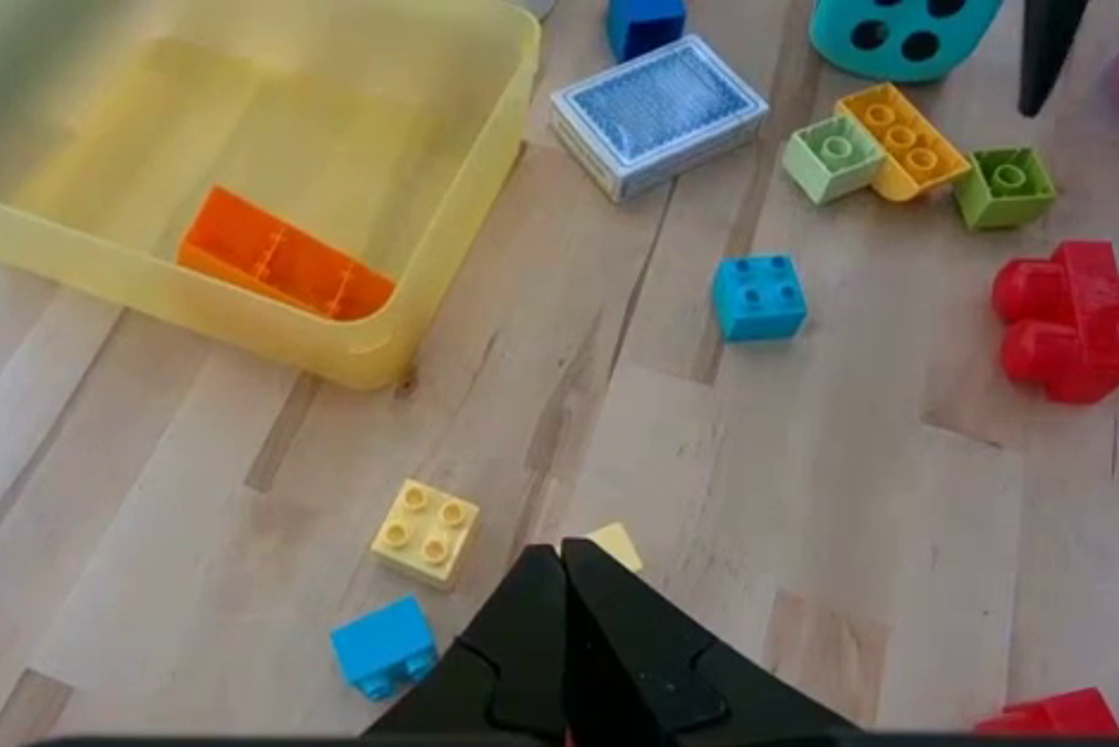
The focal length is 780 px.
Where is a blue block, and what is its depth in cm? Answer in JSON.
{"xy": [382, 645], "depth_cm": 26.4}
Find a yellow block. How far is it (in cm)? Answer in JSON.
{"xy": [428, 528], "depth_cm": 29.5}
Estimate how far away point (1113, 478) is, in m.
0.32
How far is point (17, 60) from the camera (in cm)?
38.9
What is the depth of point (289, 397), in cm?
34.3
